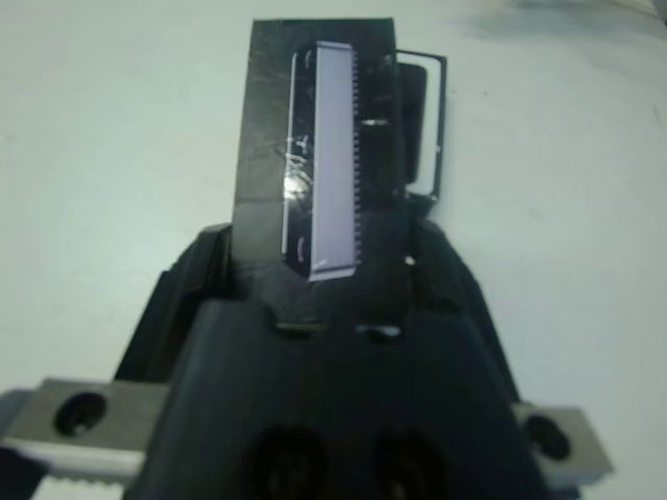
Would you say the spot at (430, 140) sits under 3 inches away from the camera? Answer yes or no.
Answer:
No.
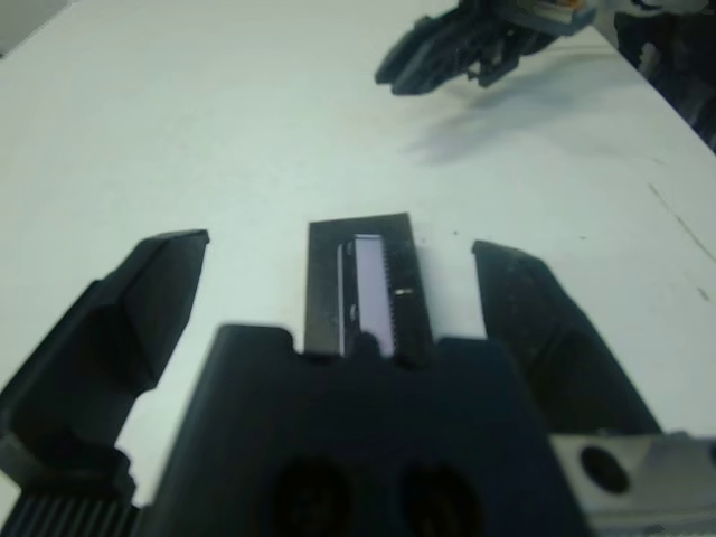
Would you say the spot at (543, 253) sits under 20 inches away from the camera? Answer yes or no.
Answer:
Yes.
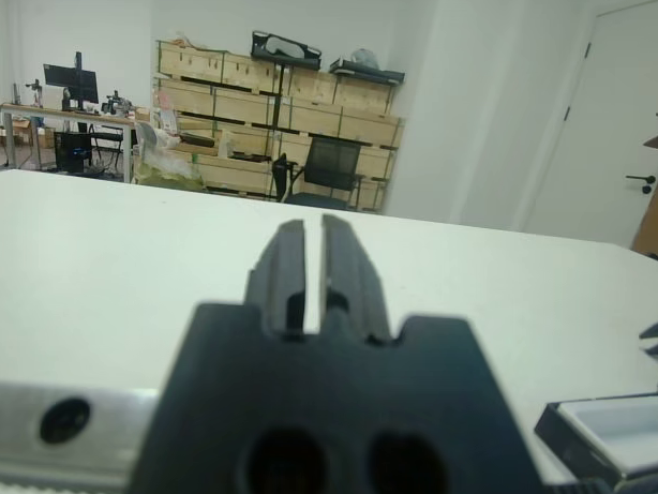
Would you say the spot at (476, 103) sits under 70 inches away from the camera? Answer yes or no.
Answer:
No.
